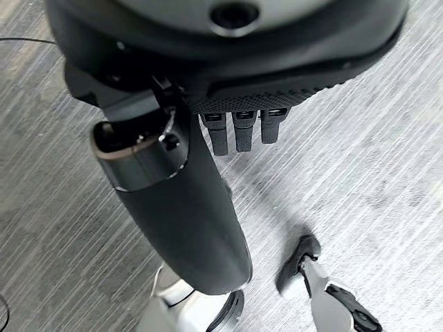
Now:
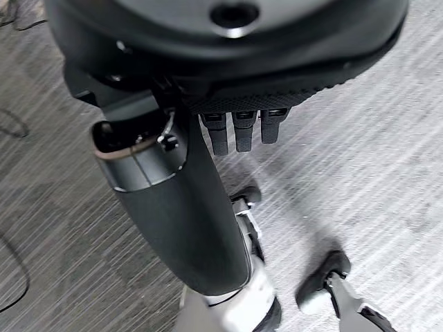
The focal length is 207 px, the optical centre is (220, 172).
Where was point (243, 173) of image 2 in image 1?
hidden
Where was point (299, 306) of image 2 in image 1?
[280, 291]
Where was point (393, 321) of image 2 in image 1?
[368, 293]
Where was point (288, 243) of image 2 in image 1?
[262, 235]
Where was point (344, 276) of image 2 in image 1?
[315, 258]
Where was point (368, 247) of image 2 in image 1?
[335, 228]
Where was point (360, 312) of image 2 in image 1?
[326, 291]
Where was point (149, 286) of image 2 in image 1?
[134, 297]
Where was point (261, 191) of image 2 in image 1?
[231, 189]
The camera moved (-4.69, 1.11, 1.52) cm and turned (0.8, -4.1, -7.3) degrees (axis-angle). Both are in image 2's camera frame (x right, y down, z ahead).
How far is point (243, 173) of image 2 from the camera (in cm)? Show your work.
Match in image 1: hidden, so can't triangulate
Depth by eye ≈ 58.2 cm
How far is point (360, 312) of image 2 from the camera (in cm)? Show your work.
Match in image 1: (326, 291)
Lens distortion: small
Corrected for the turn = (326, 291) rotated by (-0.8, 4.1, 7.3) degrees = (329, 314)
Disparity in x = 329 − 360 = -31 px
Pixels from centre = 329 − 220 = 109 px
Depth = (focal length × move right − pixels from centre × move ahead) / disparity = (207 × (-4.69) − 109 × 1.52) / (-31) = (-970.83 − 165.68) / (-31) = -1136.51 / (-31) = 36.7 cm
